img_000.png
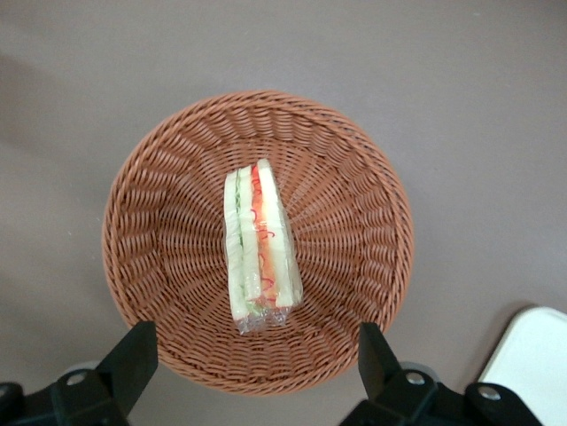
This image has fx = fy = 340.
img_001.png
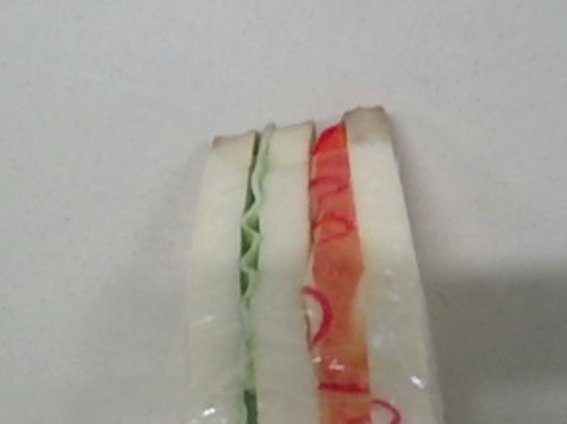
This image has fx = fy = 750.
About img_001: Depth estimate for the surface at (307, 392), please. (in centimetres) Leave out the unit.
13.2
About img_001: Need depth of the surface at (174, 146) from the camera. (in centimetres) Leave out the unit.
20.6
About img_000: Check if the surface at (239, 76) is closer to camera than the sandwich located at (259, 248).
No.
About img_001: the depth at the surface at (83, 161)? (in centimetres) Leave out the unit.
21.0
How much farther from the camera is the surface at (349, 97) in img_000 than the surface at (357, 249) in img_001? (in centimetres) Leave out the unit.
21.3
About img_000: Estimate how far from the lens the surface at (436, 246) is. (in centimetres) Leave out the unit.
37.9
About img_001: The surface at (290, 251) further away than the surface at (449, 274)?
No.
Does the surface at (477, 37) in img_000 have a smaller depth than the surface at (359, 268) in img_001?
No.
